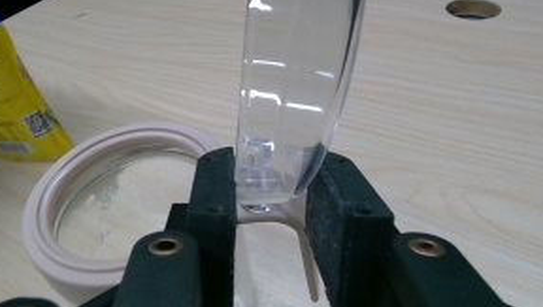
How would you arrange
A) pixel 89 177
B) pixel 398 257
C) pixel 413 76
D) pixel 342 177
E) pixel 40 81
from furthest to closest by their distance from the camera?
pixel 40 81
pixel 413 76
pixel 89 177
pixel 342 177
pixel 398 257

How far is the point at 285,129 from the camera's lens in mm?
82

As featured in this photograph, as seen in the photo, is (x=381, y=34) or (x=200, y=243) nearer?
(x=200, y=243)

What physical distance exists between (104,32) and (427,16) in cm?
35.4

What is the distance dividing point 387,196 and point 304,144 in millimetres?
189

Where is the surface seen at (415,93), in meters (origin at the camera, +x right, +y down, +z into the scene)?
(0.113, -0.047, 0.334)

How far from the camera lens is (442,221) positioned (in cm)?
24.3

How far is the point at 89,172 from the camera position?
0.567ft

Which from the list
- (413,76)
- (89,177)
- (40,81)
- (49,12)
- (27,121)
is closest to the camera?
(89,177)

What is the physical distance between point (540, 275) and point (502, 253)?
0.02 meters

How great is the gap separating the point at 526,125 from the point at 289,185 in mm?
273

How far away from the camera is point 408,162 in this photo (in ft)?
0.92

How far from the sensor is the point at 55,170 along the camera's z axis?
6.37 inches

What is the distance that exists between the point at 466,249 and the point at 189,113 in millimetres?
221

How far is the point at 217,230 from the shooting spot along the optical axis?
7.4 centimetres

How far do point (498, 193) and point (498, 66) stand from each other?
14.4 centimetres

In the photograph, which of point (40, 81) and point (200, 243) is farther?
point (40, 81)

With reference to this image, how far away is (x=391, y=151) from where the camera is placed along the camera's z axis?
0.945ft

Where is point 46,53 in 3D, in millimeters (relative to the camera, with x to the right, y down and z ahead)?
(-255, -113, 441)

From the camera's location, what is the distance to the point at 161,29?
0.46 meters

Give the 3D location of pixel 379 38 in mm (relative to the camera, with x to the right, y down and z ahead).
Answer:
(102, -110, 401)

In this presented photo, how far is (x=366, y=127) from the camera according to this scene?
1.013 feet
